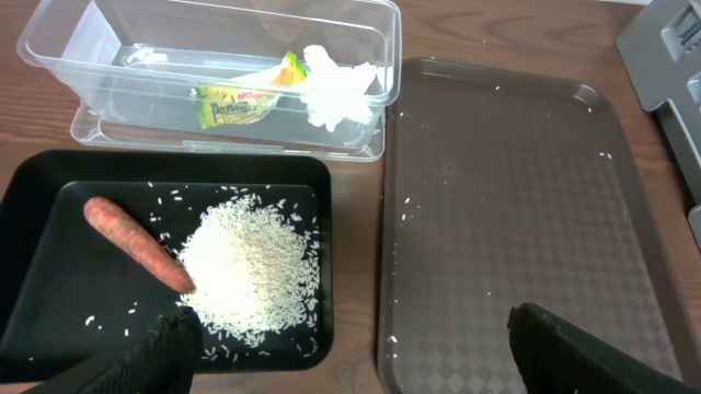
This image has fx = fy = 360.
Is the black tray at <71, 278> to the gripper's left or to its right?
left
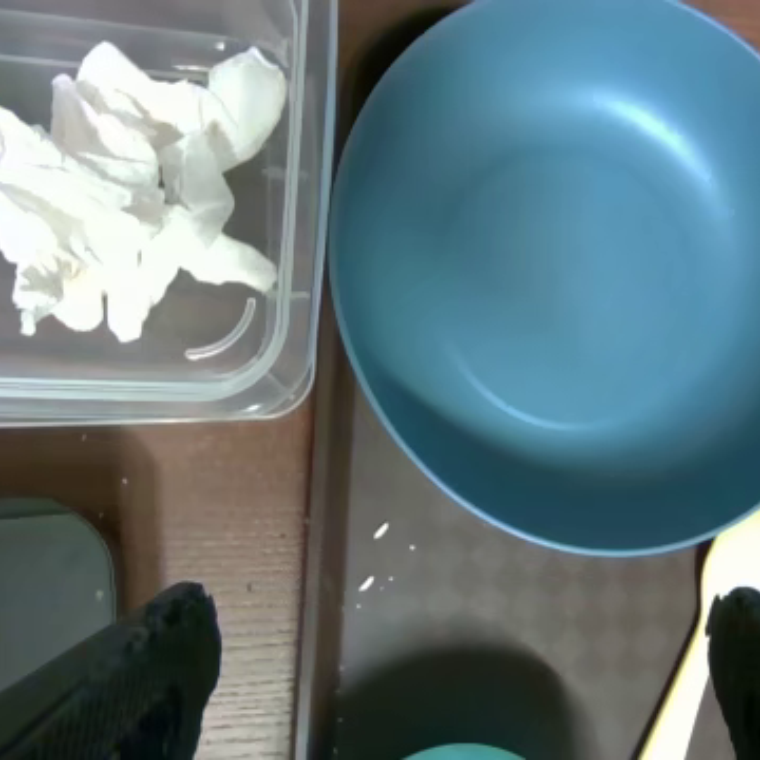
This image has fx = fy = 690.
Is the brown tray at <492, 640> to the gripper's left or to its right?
right
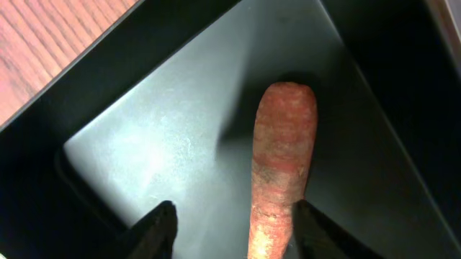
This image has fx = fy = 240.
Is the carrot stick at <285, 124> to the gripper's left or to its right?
right
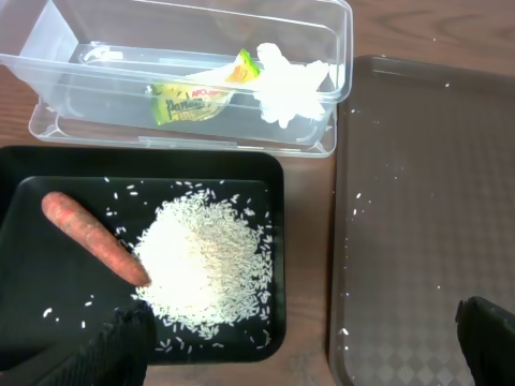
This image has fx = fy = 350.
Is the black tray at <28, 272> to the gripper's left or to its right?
left
